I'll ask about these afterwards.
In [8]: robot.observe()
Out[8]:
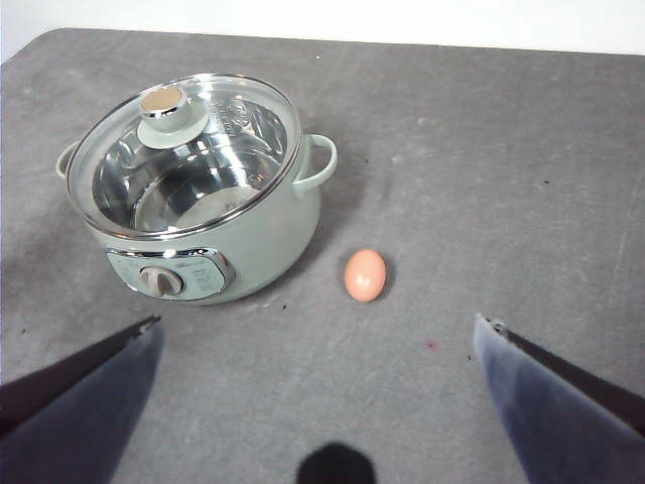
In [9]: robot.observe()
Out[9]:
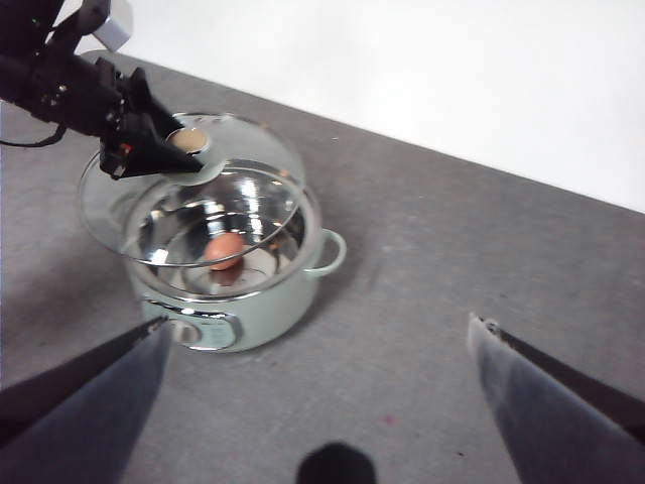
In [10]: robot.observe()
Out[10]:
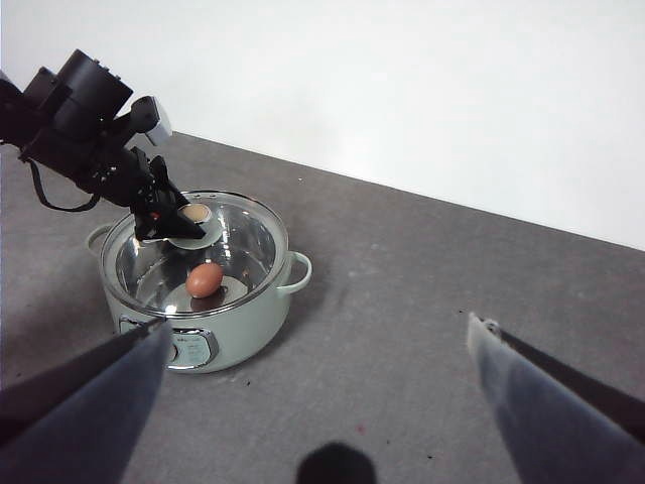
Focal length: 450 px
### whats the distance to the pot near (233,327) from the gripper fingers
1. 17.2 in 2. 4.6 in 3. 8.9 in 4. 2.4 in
1

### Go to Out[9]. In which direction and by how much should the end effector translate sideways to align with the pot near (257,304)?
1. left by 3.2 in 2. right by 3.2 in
1

